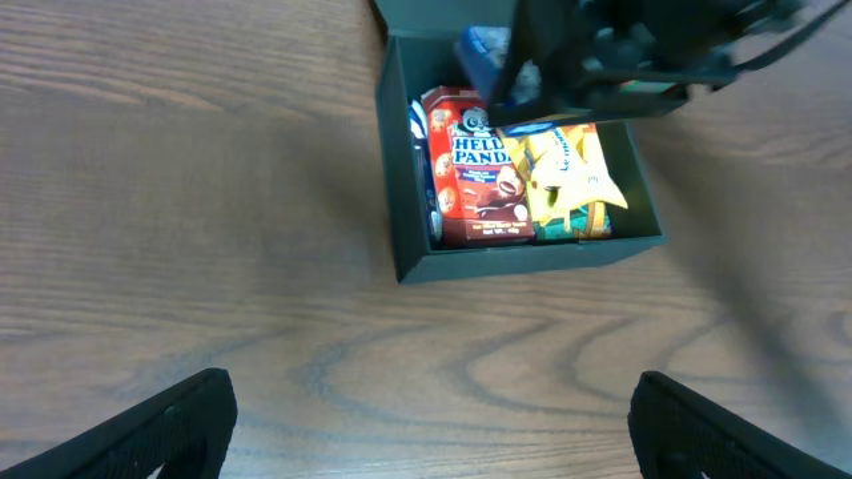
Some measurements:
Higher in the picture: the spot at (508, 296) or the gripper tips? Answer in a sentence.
In the picture, the spot at (508, 296) appears higher than the gripper tips.

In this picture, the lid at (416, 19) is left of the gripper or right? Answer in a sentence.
Compared with the jaws, the lid at (416, 19) is off to the left.

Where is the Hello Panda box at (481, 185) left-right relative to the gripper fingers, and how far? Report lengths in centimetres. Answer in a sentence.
The sideways correction needed to align the end effector with the Hello Panda box at (481, 185) is 4.1 cm right.

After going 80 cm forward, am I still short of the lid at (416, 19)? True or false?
False

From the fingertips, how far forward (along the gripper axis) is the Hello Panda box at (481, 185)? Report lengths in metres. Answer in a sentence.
The forward offset of the Hello Panda box at (481, 185) from the gripper's fingertips along the gripper's axis is 0.260 m.

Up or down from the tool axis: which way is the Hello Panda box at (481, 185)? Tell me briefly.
You'd move down.

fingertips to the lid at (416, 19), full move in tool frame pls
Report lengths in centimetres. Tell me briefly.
You'd move 1.1 cm left, 8.0 cm up and 33.0 cm forward.

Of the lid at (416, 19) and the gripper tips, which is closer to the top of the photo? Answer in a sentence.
The lid at (416, 19) is nearer the top of the photo than the gripper tips.

